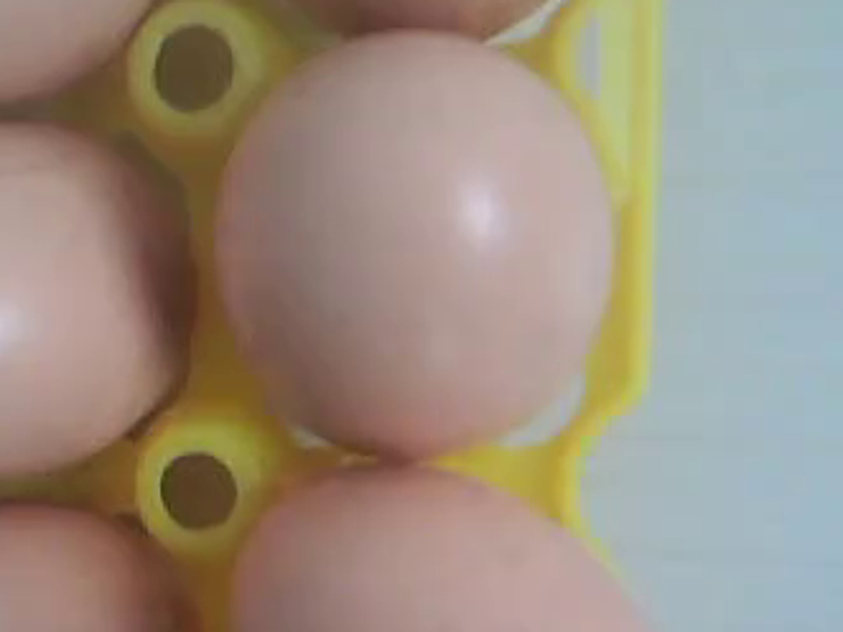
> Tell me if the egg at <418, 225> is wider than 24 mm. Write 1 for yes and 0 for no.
1
